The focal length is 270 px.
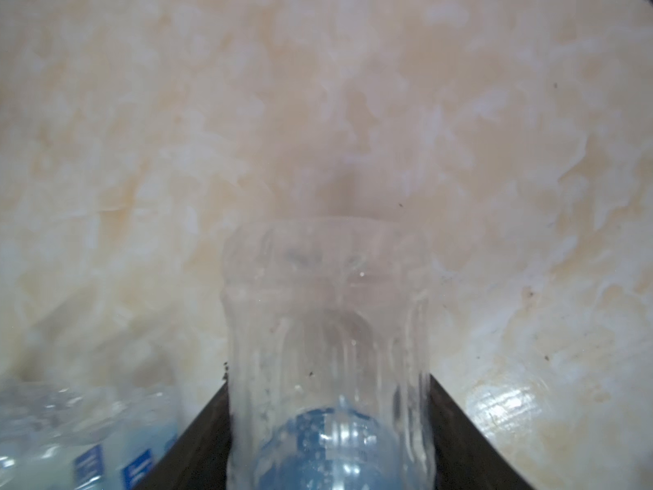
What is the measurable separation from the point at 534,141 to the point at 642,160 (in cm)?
4.8

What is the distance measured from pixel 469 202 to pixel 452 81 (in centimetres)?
6.6

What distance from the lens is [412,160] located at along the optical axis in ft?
0.510

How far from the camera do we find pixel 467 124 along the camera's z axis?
150mm

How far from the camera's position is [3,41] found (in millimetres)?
234

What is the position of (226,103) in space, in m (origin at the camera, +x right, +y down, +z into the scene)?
(-0.068, -0.090, 0.183)

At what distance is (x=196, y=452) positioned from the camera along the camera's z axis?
0.068m

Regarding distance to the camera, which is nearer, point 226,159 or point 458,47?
point 458,47

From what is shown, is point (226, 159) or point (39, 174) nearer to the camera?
point (226, 159)

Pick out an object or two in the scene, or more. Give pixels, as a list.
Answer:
- clear blue-labelled bottle (327,317)

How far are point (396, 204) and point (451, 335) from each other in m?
0.073

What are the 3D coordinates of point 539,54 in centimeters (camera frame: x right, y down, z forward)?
(11.5, -9.6, 14.3)

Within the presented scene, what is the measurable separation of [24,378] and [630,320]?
0.383 m

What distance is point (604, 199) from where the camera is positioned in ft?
0.442

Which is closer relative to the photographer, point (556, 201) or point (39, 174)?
point (556, 201)

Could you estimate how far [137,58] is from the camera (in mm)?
201

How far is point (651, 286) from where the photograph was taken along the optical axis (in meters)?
0.130

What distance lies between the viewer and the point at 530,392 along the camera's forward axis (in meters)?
0.139
